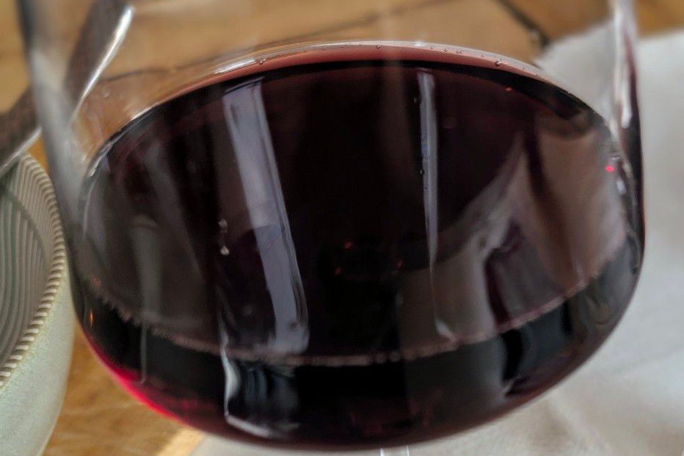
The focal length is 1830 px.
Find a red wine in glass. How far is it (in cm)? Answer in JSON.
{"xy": [357, 245], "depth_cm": 37.3}
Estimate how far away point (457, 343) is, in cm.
35.5
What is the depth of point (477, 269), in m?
0.362
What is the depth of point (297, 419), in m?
0.355
